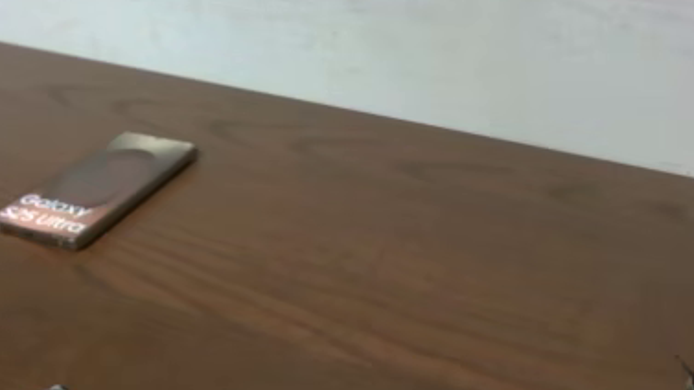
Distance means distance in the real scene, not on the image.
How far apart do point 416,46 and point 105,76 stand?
1.178 ft

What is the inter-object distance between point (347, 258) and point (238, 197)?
114 mm

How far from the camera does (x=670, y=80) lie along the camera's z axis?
524 mm

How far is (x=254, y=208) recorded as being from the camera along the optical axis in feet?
1.525

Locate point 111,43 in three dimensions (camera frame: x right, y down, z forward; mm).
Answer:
(-279, -180, 722)

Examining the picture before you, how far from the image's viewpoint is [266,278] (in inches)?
15.35

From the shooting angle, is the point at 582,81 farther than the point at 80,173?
Yes

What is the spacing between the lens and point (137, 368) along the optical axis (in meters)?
0.318

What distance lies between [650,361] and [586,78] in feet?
0.975

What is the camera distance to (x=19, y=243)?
0.410 meters

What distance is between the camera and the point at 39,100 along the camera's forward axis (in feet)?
2.049

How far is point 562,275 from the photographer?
0.411m

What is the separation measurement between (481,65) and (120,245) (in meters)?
0.368

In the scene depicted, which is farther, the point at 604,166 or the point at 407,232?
the point at 604,166

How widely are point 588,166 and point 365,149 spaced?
213 mm

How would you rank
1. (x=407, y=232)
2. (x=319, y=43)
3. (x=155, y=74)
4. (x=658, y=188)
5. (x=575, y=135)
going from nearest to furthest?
1. (x=407, y=232)
2. (x=658, y=188)
3. (x=575, y=135)
4. (x=319, y=43)
5. (x=155, y=74)

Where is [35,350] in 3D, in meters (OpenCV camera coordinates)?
(-0.168, 0.084, 0.325)

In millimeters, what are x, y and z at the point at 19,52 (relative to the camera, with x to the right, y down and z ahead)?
(-404, -176, 752)

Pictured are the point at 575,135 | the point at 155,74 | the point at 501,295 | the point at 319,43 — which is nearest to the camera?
the point at 501,295

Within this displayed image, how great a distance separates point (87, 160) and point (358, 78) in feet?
0.912

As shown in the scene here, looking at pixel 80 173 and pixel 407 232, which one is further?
pixel 80 173

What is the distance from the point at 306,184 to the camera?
50.2 centimetres

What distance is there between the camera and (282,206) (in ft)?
1.542
